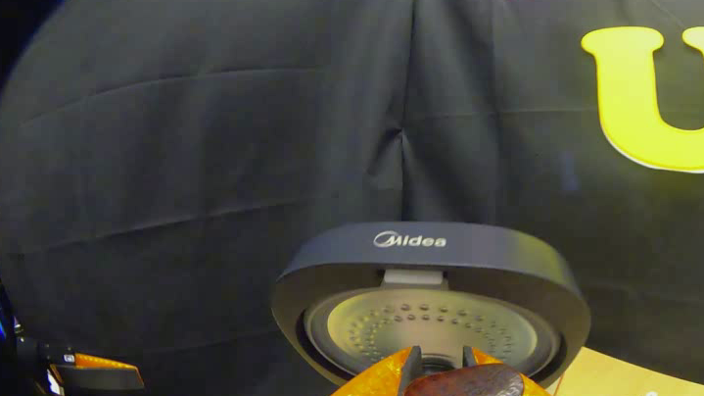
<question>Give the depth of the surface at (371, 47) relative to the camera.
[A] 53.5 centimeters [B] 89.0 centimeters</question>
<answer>[B]</answer>
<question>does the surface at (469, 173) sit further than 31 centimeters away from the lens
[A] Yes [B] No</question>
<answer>[A]</answer>
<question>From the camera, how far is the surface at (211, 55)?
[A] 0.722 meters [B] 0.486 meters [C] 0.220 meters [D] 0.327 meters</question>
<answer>[A]</answer>
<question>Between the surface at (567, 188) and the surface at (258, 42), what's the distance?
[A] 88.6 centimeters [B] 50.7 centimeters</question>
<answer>[A]</answer>
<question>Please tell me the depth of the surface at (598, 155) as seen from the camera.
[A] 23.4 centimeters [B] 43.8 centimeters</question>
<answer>[B]</answer>
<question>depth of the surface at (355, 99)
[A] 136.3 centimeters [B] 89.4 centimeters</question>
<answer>[B]</answer>
